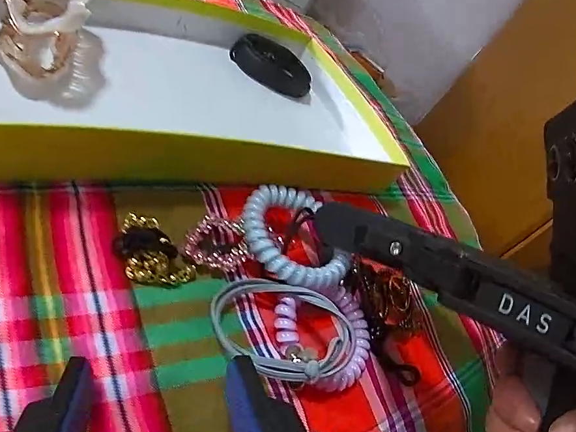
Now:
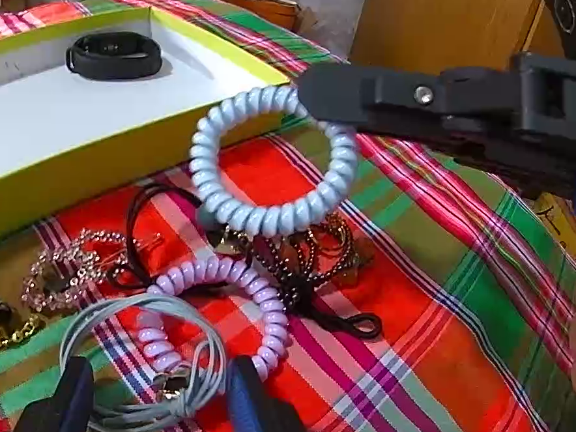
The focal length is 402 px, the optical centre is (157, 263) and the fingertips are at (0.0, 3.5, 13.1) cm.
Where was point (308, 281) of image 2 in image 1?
[386, 326]
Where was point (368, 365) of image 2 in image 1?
[400, 404]
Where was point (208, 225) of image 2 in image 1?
[330, 252]
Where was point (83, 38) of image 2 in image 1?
[251, 34]
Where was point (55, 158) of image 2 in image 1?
[233, 141]
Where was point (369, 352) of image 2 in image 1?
[403, 395]
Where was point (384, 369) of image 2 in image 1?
[408, 412]
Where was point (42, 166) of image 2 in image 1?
[221, 142]
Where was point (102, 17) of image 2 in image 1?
[264, 22]
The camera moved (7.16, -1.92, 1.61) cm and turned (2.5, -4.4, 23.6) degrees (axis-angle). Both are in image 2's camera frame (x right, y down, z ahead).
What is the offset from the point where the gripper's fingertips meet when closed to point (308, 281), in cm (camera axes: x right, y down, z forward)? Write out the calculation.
Match in image 1: (386, 326)
Lens distortion: too large to triangulate
Depth by eye ≈ 15.0 cm
Right of the camera ≈ 5.9 cm
Down from the camera ≈ 0.7 cm
From the fingertips = (right, down, depth) − fingertips = (5.9, 0.7, 15.0) − (0.0, 3.5, 13.1) = (5.9, -2.8, 1.9) cm
Would closing now pinch that exact spot? no
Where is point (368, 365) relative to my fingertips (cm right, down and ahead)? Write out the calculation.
Match in image 1: (400, 404)
Lens distortion: too large to triangulate
Depth by eye ≈ 13.7 cm
Right of the camera ≈ 8.2 cm
Down from the camera ≈ 3.9 cm
From the fingertips = (right, down, depth) − fingertips = (8.2, 3.9, 13.7) − (0.0, 3.5, 13.1) = (8.2, 0.4, 0.6) cm
Would closing now pinch that exact spot? no
